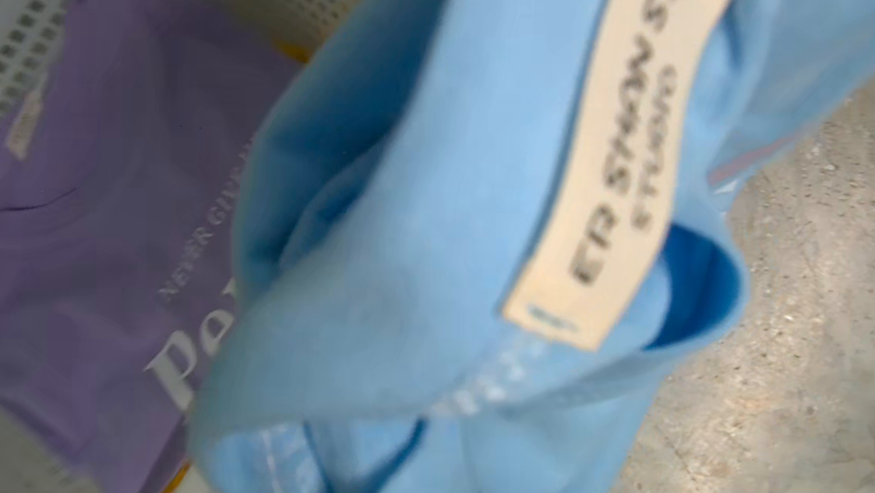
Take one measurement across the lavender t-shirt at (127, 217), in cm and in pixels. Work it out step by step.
Real size ≈ 26.2 cm
Opposite edges: (0, 403), (254, 33)
Apparent size = √((254 - 0)² + (403 - 33)²) = 449 px
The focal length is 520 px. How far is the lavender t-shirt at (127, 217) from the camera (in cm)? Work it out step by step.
Depth = focal length · real size / apparent size = 520 · 26.2 / 449 = 30.3 cm
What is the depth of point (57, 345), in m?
0.32
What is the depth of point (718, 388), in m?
0.32
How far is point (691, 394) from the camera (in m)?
0.32
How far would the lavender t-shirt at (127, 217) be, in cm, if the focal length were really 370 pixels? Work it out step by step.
Depth = focal length · real size / apparent size = 370 · 26.2 / 449 = 21.6 cm
